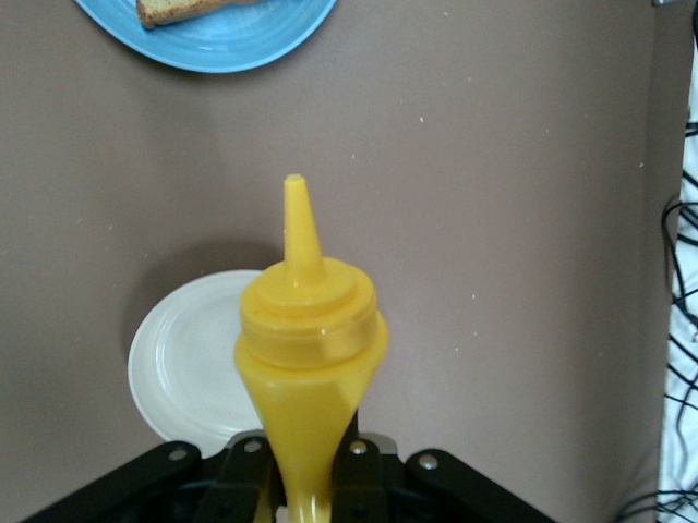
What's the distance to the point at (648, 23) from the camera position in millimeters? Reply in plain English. The distance between the lens and the point at (648, 23) is 347 mm.
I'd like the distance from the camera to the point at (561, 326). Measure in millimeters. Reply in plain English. From the viewpoint of this photo, the point at (561, 326) is 444 mm away.
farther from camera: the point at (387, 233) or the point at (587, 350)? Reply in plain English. As for the point at (387, 233) and the point at (587, 350), the farther away is the point at (587, 350).
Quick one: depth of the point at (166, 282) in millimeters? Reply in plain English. The point at (166, 282) is at a depth of 348 mm.
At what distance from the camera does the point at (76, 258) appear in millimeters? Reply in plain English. From the viewpoint of this photo, the point at (76, 258) is 329 mm away.
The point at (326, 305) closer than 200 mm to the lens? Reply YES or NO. YES
